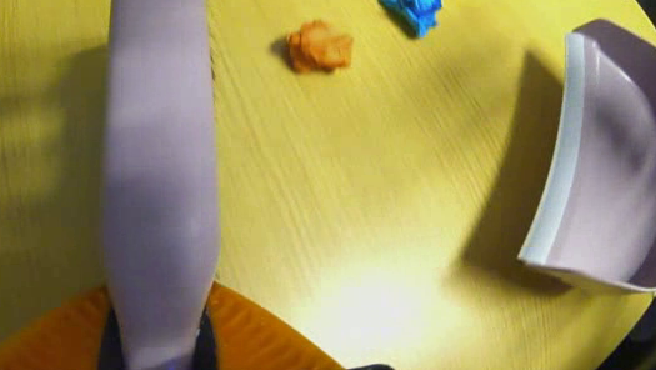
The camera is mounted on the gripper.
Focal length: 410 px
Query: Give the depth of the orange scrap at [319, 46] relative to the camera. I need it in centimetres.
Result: 20.6 cm
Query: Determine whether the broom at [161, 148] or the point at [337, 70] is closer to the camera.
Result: the broom at [161, 148]
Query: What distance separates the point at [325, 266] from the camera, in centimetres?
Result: 19.9 cm
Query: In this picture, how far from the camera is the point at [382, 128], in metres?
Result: 0.230 m
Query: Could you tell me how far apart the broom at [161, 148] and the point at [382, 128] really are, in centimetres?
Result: 15.7 cm
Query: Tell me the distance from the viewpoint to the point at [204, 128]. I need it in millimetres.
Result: 103 mm
